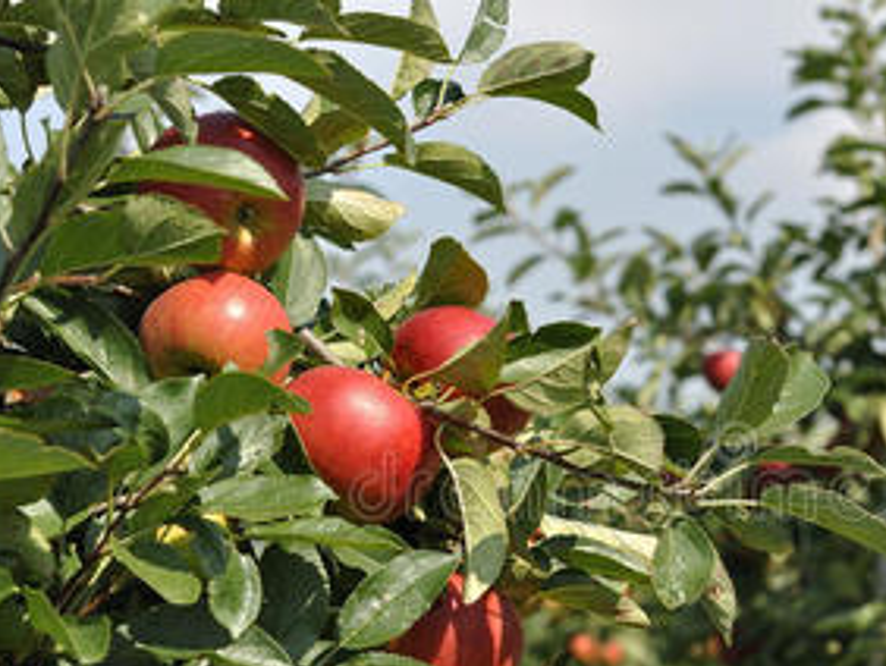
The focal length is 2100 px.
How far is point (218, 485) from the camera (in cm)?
92.6
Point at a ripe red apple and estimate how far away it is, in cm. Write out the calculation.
Pixel: (240, 208)
Endpoints: (202, 117), (278, 256)
Size in the image = √((278 - 202)² + (256 - 117)²) = 158 px
True size ≈ 7.7 cm
Depth = focal length × true size / size in the image = 2100 × 7.7 / 158 = 102.3 cm
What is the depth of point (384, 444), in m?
0.99
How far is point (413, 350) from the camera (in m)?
1.06
